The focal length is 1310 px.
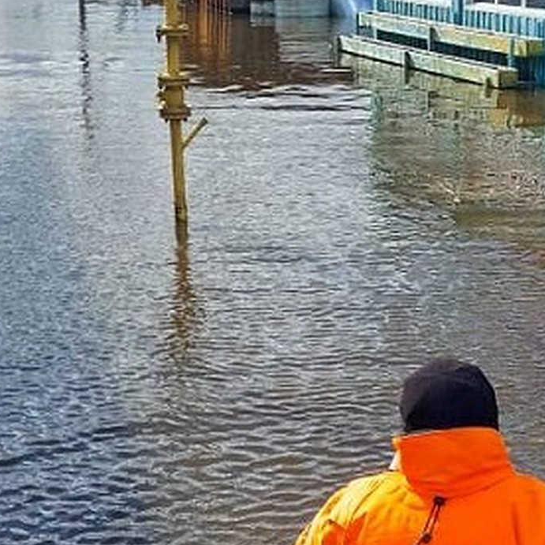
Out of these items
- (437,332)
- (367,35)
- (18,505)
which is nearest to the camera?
(18,505)

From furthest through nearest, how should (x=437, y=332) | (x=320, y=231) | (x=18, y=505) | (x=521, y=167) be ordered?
(x=521, y=167) → (x=320, y=231) → (x=437, y=332) → (x=18, y=505)

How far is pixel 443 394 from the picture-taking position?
138 inches

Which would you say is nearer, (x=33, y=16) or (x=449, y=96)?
(x=449, y=96)

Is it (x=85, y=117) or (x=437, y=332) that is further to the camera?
(x=85, y=117)

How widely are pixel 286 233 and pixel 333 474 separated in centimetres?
439

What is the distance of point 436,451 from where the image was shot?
11.7ft

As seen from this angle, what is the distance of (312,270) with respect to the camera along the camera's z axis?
8767mm

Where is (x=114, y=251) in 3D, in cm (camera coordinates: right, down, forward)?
(-113, -15, 939)

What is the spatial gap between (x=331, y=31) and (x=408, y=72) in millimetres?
8541

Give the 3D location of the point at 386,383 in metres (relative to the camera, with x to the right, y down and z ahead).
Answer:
(0.58, 0.56, 6.65)

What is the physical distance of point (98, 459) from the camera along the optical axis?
583 cm

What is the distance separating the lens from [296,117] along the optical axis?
15.7 m

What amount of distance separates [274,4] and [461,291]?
2529 cm

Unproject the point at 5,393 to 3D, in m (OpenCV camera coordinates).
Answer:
(-1.36, 0.62, 6.65)

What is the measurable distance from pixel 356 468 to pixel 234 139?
8.81m

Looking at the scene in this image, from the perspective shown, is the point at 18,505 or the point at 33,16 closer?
the point at 18,505

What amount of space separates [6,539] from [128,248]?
15.1 feet

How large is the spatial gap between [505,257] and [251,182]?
3.34m

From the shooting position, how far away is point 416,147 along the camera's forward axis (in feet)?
43.9

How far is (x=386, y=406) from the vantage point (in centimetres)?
637

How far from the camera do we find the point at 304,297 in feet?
26.7

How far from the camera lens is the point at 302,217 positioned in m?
10.4
